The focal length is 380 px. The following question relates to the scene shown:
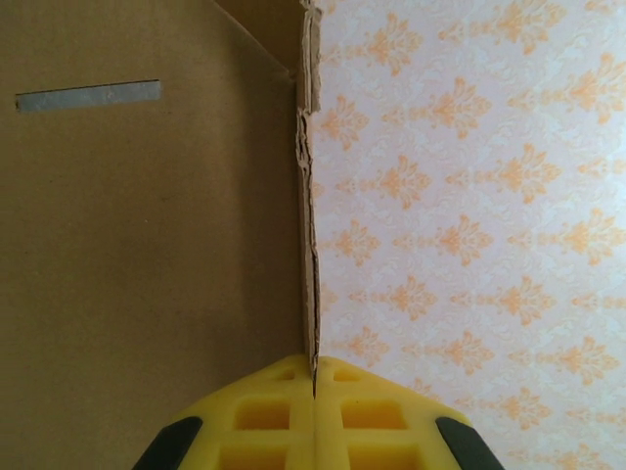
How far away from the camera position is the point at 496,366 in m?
0.457

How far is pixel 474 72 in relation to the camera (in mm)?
377

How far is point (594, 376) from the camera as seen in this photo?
0.425 meters

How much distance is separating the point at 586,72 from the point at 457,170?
0.141 m

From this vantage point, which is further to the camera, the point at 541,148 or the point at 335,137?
the point at 335,137

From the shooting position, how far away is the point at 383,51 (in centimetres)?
39.6

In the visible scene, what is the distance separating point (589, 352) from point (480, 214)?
0.642 feet

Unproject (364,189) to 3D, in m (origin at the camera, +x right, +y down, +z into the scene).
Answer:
(0.055, -0.049, 0.444)

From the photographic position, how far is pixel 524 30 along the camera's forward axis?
0.355 metres

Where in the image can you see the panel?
[88,96]

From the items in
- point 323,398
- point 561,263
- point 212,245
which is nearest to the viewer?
point 323,398

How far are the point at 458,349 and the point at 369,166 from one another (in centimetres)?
24.7

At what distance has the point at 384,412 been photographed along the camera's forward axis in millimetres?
72

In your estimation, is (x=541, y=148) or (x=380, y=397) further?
(x=541, y=148)

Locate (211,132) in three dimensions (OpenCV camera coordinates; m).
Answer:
(-0.037, -0.035, 0.133)

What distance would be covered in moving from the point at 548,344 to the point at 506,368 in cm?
5.6

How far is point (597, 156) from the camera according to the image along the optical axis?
14.37 inches

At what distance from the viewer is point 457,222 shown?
423mm
